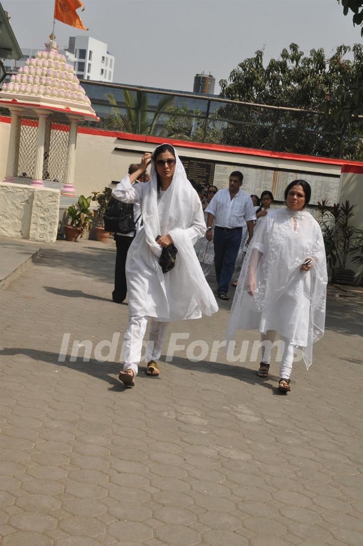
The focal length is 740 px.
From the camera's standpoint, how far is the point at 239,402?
5859 mm

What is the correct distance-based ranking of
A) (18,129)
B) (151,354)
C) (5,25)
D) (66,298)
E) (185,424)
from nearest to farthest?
1. (185,424)
2. (151,354)
3. (66,298)
4. (5,25)
5. (18,129)

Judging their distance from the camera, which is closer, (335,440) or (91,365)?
(335,440)

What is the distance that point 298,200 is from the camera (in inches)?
254

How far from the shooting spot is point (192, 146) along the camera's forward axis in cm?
2069

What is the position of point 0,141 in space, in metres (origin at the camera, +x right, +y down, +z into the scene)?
(-5.02, -3.64, 20.58)

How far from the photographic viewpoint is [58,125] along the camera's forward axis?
19.2 metres

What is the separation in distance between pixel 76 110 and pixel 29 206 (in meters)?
3.24

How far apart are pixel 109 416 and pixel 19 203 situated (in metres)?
10.7

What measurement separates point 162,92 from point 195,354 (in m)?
14.9

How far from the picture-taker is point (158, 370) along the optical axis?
6340mm

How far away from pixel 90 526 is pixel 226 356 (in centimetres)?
418

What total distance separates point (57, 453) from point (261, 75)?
2799 cm

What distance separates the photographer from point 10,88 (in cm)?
1705

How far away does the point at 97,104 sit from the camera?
68.1 feet

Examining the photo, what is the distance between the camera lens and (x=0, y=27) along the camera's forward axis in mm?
12391

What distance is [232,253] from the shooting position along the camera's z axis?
11281 millimetres

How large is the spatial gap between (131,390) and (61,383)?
1.79 ft

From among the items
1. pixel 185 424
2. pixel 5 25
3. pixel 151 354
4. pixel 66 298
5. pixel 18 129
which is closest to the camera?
pixel 185 424

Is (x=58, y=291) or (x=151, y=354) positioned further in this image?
(x=58, y=291)

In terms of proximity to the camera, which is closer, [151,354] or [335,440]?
[335,440]

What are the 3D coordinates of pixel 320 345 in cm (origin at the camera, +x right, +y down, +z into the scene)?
(166, 87, 889)

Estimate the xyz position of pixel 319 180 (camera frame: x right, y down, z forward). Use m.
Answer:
(3.82, -2.57, 20.50)
